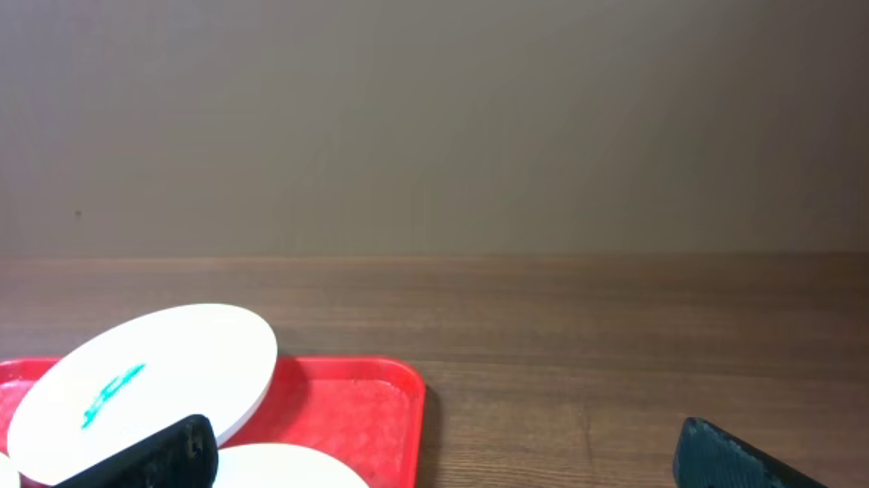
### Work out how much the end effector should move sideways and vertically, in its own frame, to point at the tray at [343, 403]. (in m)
Shift 0.082 m left and 0.183 m down.

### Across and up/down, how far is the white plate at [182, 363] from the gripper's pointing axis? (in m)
Move 0.228 m left and 0.176 m down.

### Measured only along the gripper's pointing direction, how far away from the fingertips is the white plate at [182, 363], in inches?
Close to 10.3 in.

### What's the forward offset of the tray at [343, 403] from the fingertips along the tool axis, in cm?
22.1 cm forward.

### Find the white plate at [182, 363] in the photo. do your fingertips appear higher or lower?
In the photo, the fingertips appear lower than the white plate at [182, 363].

